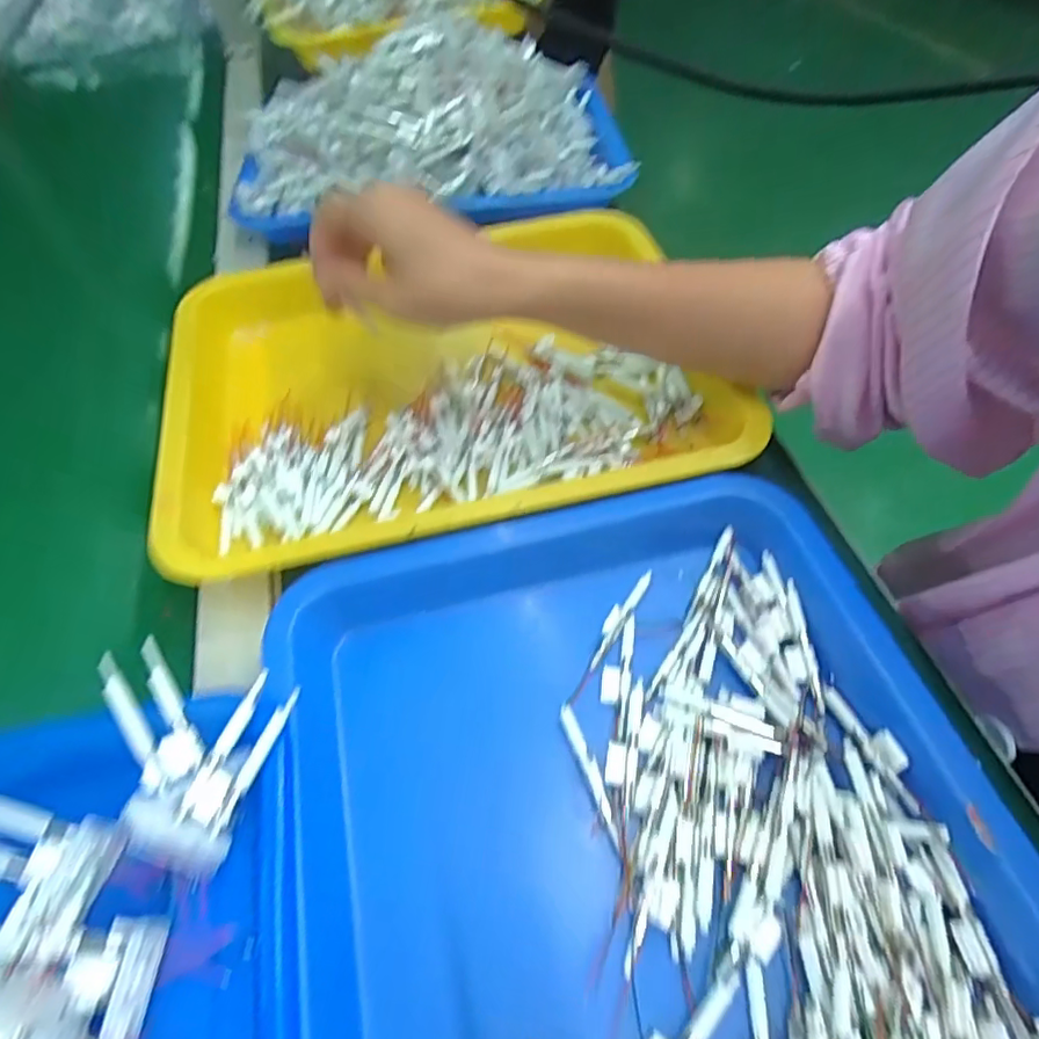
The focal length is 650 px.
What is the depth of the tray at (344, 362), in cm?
41.7
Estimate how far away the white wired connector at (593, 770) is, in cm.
26.7
